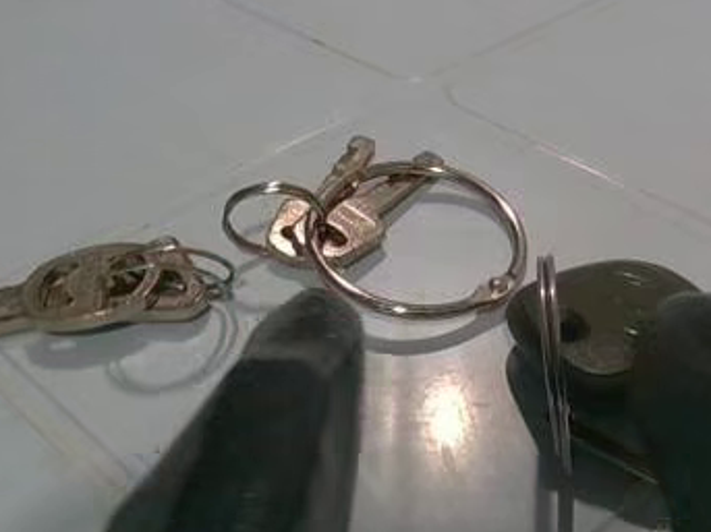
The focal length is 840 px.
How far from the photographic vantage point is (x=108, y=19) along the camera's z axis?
0.220m

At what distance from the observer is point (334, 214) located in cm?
15.8

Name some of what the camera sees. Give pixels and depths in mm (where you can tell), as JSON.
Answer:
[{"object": "large ring", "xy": [417, 237]}, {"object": "black-headed key", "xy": [604, 321], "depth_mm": 121}]

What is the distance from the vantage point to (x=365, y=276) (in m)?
0.152

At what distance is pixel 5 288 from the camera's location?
5.76 inches

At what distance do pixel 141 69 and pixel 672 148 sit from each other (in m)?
0.122

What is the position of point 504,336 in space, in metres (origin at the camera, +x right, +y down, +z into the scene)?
(0.025, 0.012, 0.139)

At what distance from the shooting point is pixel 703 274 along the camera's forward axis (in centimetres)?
14.5

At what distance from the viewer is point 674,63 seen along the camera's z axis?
19.5cm

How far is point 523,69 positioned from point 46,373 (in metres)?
0.124

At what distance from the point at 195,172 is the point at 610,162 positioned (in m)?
0.084

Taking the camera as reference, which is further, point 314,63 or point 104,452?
point 314,63

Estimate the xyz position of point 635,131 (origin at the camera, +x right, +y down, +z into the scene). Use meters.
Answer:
(0.060, -0.029, 0.176)

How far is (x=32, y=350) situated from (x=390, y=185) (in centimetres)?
7.1

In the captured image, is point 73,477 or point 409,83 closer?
point 73,477

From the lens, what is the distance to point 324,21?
21.6 cm

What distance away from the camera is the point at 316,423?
7.3 centimetres
